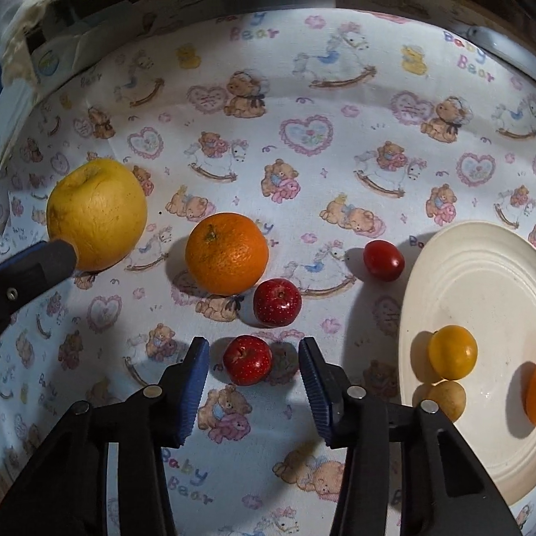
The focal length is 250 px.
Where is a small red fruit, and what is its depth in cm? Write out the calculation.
Location: (247, 360)
Edges: (226, 370), (270, 348)
Size in pixels = sqrt((270 - 226)**2 + (370 - 348)**2) = 49 px
Real size ~ 2.5 cm
Distance from the camera = focal length * real size / size in pixels = 250 * 2.5 / 49 = 12.8 cm
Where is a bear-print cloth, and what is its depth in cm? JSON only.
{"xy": [295, 124], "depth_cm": 14.5}
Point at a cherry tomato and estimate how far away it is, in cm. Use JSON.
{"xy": [383, 261], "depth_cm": 13.6}
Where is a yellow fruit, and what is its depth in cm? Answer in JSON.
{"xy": [452, 351], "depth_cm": 9.2}
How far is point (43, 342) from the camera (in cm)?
16.2
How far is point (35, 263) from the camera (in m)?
0.077
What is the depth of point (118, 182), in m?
0.153
